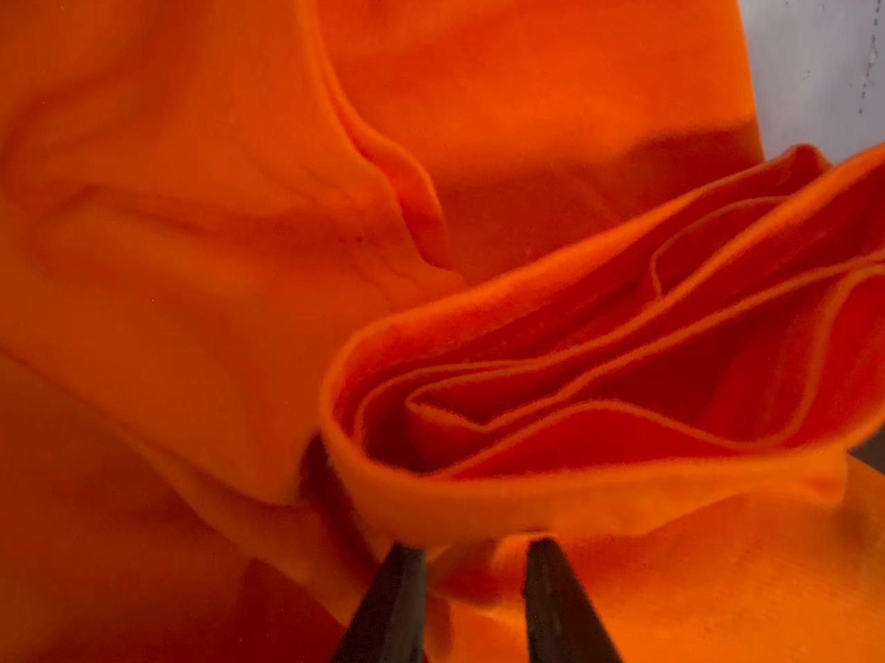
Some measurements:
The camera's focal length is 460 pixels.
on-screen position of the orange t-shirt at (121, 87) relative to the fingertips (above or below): Above.
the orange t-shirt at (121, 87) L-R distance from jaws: Left 7 centimetres.
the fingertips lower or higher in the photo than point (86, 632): Higher.
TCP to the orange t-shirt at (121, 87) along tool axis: 3 centimetres.
